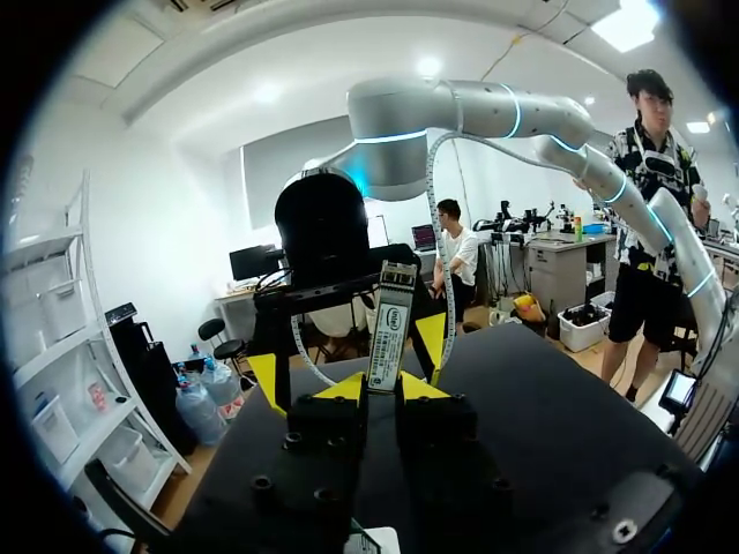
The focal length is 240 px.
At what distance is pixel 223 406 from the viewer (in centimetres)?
123.0

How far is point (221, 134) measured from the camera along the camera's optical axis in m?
1.935

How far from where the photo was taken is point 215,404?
46.01 inches

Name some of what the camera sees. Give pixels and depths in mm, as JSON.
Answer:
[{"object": "optical module", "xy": [389, 327], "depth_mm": 100}]

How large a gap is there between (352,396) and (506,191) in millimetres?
3216

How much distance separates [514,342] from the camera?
1.579 feet

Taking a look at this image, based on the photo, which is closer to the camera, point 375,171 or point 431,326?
point 431,326

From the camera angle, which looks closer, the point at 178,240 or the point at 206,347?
the point at 178,240

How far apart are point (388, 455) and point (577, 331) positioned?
5.529 feet

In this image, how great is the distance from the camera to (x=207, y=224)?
2.192 metres

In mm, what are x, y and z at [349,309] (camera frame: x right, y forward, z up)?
(-220, 1683, -193)

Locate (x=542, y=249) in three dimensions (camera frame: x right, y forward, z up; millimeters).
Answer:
(1244, 1566, 250)

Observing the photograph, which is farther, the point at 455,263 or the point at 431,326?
the point at 455,263

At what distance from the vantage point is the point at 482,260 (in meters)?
2.446

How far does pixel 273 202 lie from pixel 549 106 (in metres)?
2.965

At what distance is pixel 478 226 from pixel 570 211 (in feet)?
4.370

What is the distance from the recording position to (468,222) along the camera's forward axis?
2.801 m

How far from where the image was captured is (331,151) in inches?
100.14
